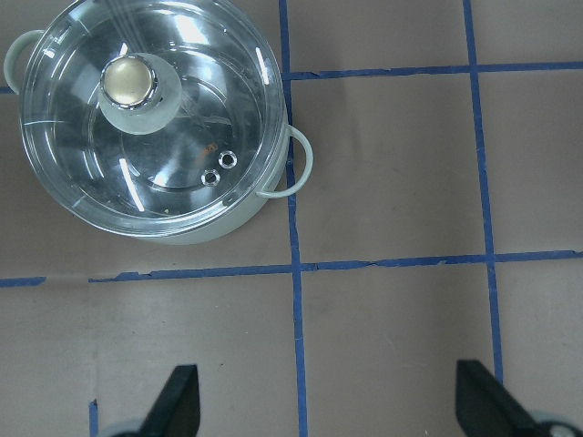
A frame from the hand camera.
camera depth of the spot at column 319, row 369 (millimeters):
509
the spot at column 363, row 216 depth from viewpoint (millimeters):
522
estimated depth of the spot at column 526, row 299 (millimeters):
517
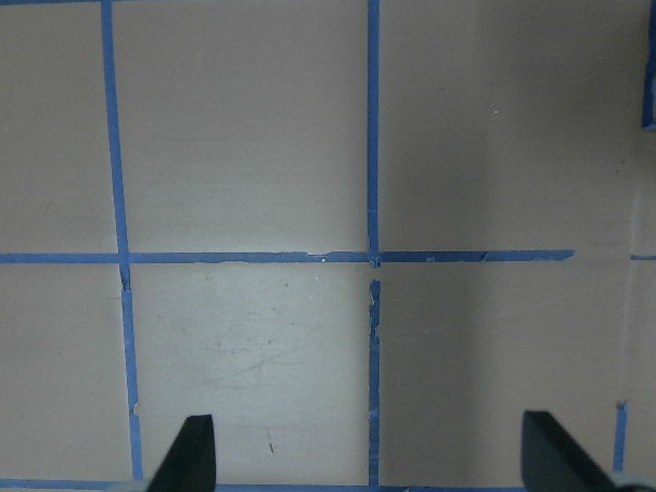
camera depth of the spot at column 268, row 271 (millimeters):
482
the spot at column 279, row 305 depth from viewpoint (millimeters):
486
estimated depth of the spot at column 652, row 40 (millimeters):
442
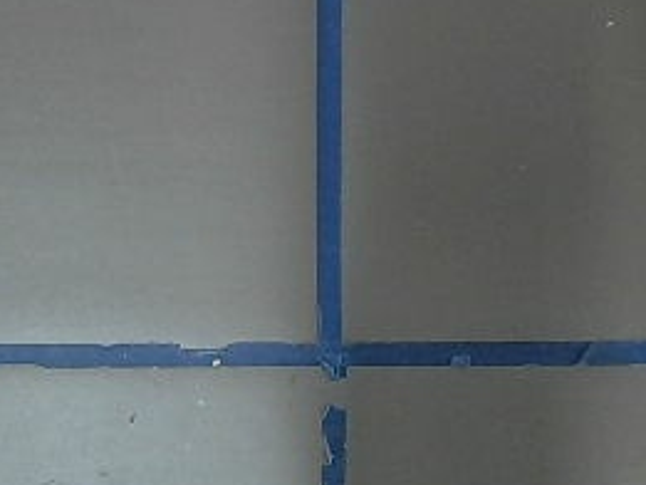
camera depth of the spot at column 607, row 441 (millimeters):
487
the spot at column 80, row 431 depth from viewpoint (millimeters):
473
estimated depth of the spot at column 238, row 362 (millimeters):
475
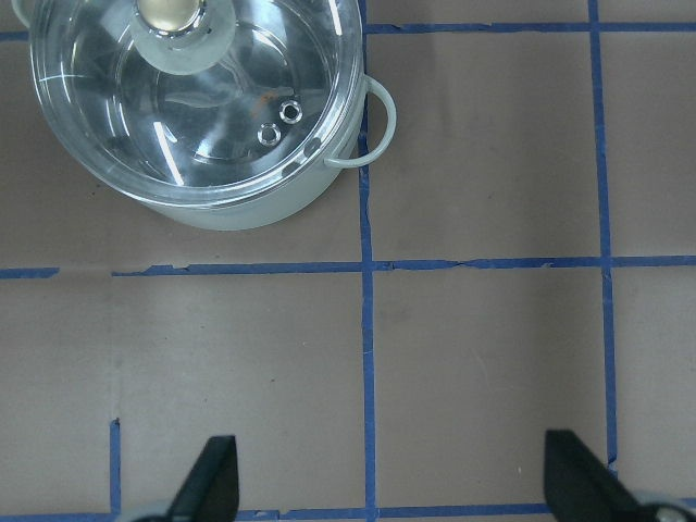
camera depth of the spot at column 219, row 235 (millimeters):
501
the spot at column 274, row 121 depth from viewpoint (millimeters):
421
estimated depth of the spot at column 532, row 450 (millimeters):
496
